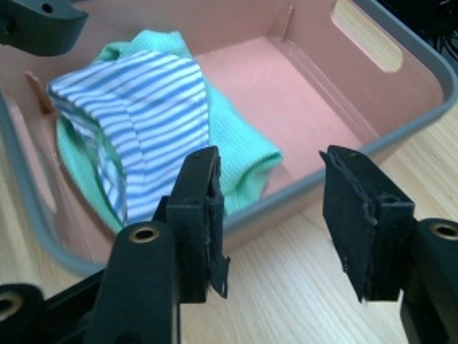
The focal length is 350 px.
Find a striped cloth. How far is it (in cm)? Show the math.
Location: (131, 100)
Edges: (89, 156), (205, 92)
Apparent span = sqrt((205 - 89)^2 + (156 - 92)^2) = 132 px
Physical span ≈ 9.4 cm
Distance = focal length * physical span / apparent span = 350 * 9.4 / 132 = 24.9 cm
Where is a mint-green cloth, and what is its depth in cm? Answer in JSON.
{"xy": [252, 155], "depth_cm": 23.9}
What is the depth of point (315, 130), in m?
0.303
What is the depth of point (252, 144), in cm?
24.4
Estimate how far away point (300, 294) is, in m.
0.230
